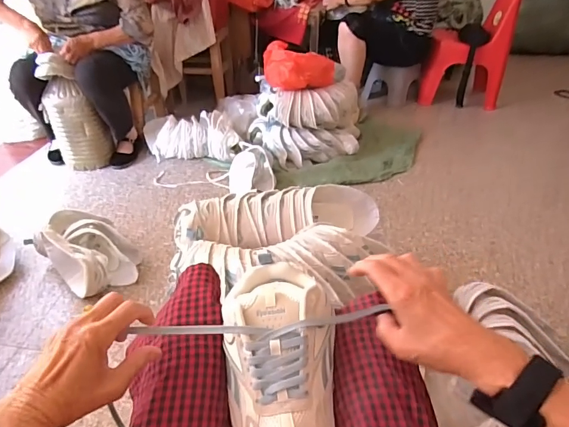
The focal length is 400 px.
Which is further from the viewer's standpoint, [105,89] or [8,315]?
[105,89]

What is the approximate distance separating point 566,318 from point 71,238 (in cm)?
132.3

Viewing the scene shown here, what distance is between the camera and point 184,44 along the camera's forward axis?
1.76 metres

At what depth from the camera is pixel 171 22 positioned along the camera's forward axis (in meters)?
1.71

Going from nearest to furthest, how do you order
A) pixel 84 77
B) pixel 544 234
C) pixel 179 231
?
pixel 179 231
pixel 544 234
pixel 84 77

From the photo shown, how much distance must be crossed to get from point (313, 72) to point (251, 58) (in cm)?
80.1

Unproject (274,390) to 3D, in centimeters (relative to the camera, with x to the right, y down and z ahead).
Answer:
(-0.9, 17.4, 38.6)

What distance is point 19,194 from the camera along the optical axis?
1374 millimetres

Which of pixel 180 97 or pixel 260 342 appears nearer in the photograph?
pixel 260 342

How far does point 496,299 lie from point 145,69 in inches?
57.33

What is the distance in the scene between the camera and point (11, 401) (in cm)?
32.9

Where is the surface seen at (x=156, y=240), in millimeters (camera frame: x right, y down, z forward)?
(-404, 87, 1249)

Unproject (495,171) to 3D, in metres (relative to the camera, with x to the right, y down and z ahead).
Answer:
(0.829, -0.165, 1.580)

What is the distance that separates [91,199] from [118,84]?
0.47 m

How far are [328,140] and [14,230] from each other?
3.618 ft

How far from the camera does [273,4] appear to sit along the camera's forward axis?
6.492 feet

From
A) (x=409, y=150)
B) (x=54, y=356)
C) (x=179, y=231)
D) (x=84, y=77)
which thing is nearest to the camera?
(x=54, y=356)

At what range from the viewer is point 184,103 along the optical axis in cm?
214.2

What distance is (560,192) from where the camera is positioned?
4.796 feet

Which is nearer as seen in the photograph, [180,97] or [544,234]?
[544,234]

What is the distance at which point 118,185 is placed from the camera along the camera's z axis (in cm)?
150.9

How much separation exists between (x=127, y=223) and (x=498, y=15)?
193.9 cm

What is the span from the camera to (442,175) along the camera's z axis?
1.55 meters
